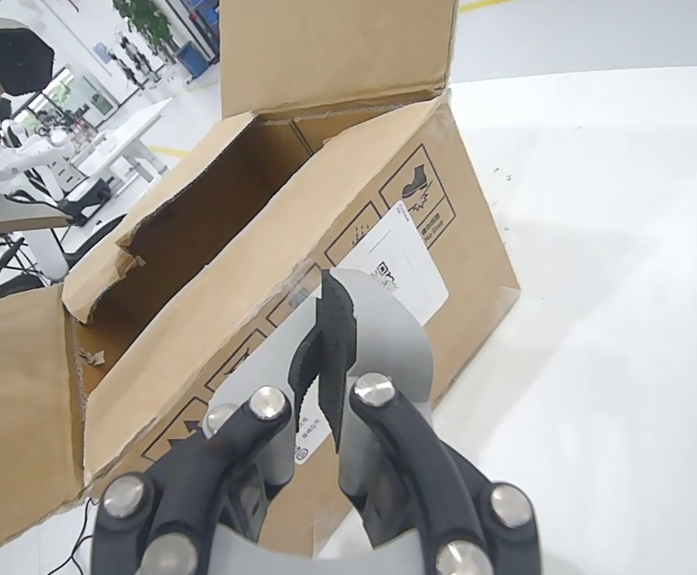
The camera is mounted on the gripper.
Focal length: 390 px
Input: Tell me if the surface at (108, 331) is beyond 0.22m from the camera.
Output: Yes
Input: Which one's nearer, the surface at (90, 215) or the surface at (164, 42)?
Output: The surface at (90, 215)
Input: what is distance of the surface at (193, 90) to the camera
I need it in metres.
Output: 5.63m
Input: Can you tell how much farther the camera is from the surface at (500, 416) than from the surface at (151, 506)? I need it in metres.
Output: 0.18m
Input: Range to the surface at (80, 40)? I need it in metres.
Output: 5.78m
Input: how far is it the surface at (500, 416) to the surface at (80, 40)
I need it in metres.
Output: 8.05m
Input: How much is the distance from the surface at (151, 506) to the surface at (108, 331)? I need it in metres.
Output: 0.31m
